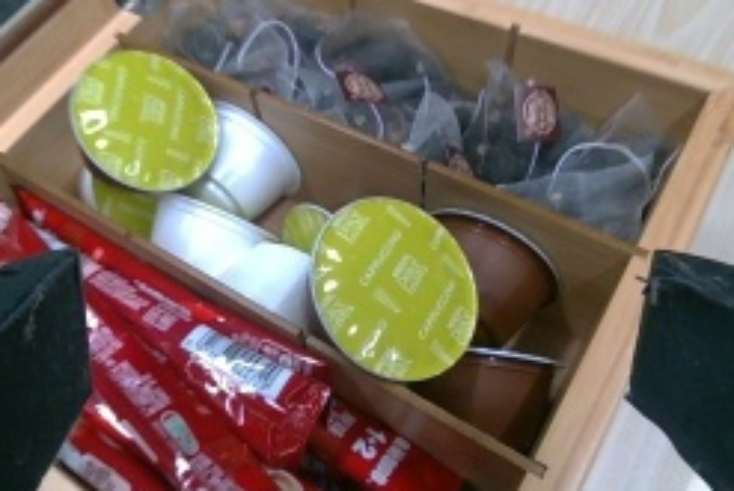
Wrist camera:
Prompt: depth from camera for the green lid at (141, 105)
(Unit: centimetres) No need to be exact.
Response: 23 cm

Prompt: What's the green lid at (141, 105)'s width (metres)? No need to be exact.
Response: 0.05 m

